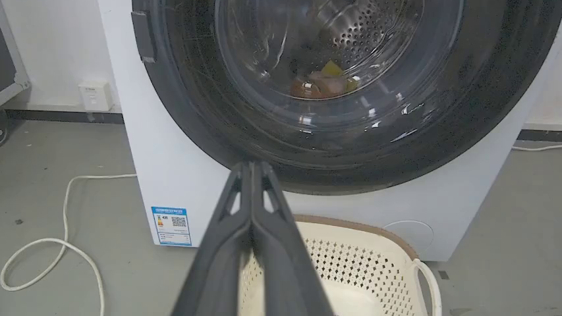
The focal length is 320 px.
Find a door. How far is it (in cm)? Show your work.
Pixel: (508, 54)
Endpoints: (152, 58), (545, 58)
Span in pixels = 545 − 152 = 393 px
True span ≈ 47.5 cm
Distance from the camera = focal length × true span ÷ span in pixels = 320 × 47.5 ÷ 393 = 38.7 cm
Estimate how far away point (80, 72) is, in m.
1.079
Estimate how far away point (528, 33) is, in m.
0.352
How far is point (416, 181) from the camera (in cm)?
53.5
